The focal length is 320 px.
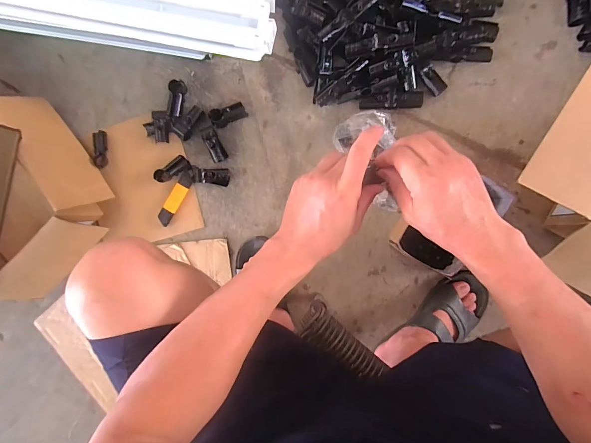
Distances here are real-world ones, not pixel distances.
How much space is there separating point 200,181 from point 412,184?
533 mm

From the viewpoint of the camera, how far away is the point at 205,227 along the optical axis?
750 mm

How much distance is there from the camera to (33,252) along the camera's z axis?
644mm

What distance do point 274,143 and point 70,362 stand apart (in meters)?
0.75

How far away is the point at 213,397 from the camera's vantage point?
0.33 metres

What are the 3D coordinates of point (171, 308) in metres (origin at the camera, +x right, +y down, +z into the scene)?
(-0.141, 0.099, 0.365)

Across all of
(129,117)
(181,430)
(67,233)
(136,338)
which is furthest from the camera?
(129,117)

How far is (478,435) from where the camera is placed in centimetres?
37.4

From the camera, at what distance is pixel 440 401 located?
0.41 m

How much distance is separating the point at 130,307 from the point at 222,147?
46.7 centimetres

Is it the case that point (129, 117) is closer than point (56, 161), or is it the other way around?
point (56, 161)

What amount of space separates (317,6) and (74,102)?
0.63 m

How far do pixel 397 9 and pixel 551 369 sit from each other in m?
0.66

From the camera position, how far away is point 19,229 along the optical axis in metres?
0.79

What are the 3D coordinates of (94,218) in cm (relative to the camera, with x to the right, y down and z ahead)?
(-47.1, -0.8, 74.7)

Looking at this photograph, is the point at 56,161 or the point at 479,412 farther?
the point at 56,161

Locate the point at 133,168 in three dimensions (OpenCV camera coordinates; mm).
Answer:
(-381, -125, 752)

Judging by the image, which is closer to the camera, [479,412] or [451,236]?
[451,236]

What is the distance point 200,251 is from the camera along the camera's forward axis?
0.75 metres

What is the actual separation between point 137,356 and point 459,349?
0.40 meters

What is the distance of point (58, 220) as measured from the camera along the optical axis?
2.162 feet

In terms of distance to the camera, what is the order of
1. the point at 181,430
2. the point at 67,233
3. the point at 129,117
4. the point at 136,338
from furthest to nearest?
the point at 129,117
the point at 67,233
the point at 136,338
the point at 181,430

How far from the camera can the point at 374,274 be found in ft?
2.34
